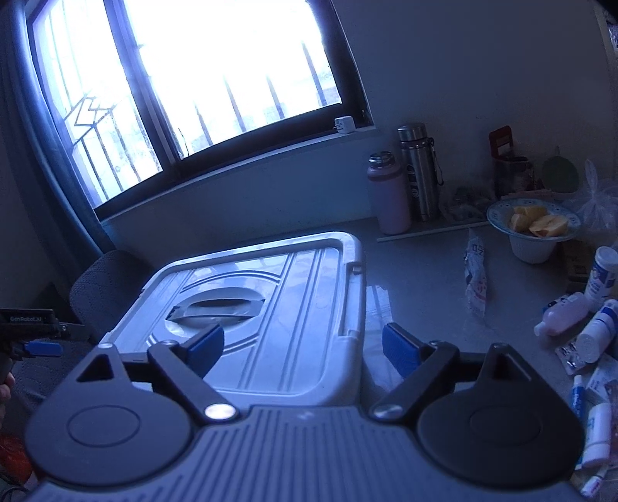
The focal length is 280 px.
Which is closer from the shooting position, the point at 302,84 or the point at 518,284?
the point at 518,284

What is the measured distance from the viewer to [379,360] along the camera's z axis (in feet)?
1.260

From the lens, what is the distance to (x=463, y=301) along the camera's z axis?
0.417 metres

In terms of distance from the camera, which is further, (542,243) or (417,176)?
(417,176)

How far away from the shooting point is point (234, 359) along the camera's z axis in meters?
0.230

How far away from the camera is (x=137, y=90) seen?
76.6cm

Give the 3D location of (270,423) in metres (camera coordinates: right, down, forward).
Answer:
(-0.007, 0.034, 0.052)

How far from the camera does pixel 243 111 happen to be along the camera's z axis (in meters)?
0.861

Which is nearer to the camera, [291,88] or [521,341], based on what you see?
[521,341]

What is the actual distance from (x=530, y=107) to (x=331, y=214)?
0.631m

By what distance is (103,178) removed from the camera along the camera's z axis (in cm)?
111.7

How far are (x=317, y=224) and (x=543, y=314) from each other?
0.630 metres

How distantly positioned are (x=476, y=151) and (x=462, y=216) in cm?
17.4

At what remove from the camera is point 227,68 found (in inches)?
30.47

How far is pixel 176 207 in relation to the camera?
0.917m

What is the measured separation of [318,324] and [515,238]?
0.419m

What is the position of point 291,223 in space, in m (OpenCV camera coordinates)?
(-0.040, -0.107, 0.846)
